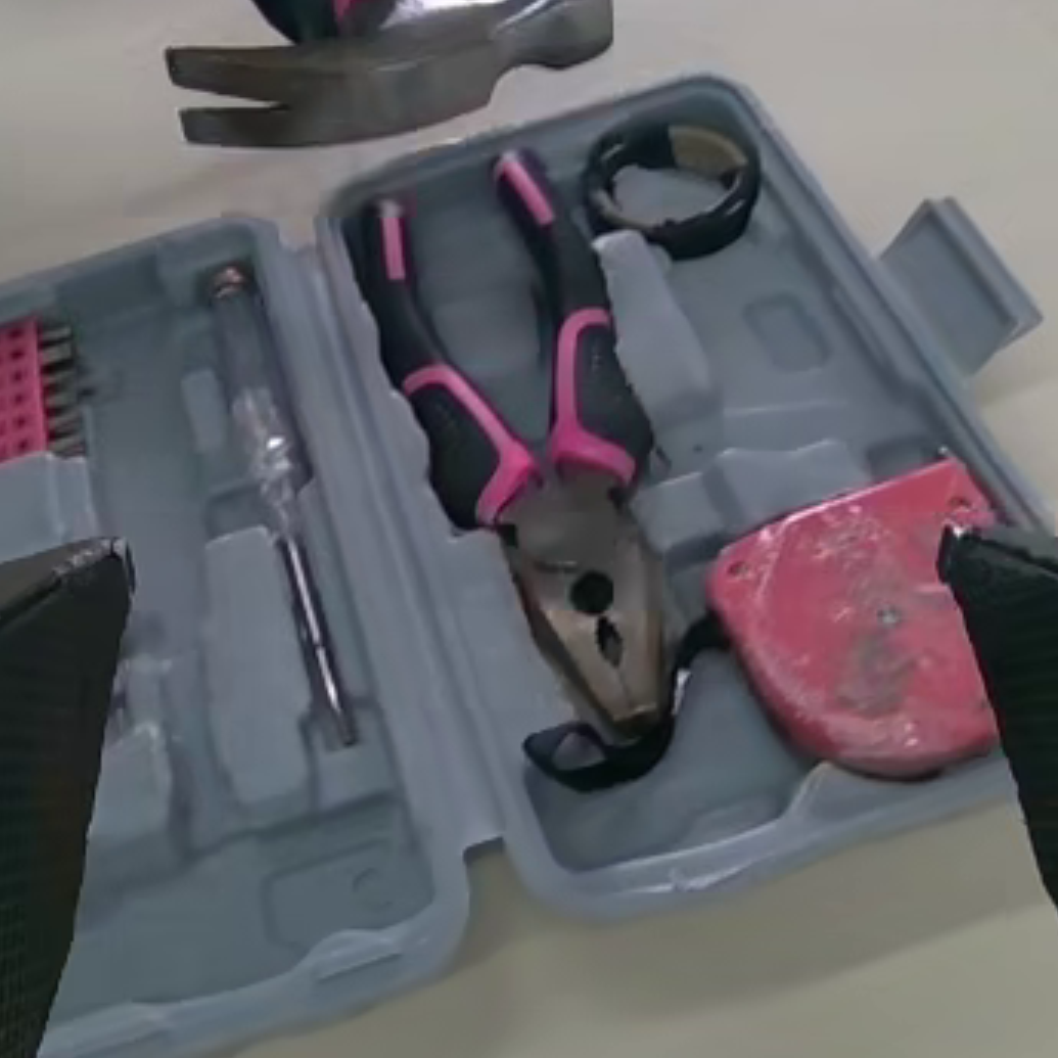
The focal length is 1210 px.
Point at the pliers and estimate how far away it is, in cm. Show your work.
Pixel: (578, 553)
Opposite edges: (440, 493), (646, 415)
Apparent size = sqrt((646 - 440)**2 + (493 - 415)**2) = 220 px
True size ~ 4.8 cm
Distance = focal length * true size / apparent size = 1210 * 4.8 / 220 = 26.4 cm
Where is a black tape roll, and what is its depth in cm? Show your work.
Pixel: (713, 154)
Opposite edges: (587, 170), (753, 203)
Apparent size = sqrt((753 - 587)**2 + (203 - 170)**2) = 169 px
True size ~ 4.3 cm
Distance = focal length * true size / apparent size = 1210 * 4.3 / 169 = 30.8 cm
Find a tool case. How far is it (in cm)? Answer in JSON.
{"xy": [277, 884], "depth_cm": 22.0}
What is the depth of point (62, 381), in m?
0.298
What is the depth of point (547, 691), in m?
0.232
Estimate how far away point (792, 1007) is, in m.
0.207
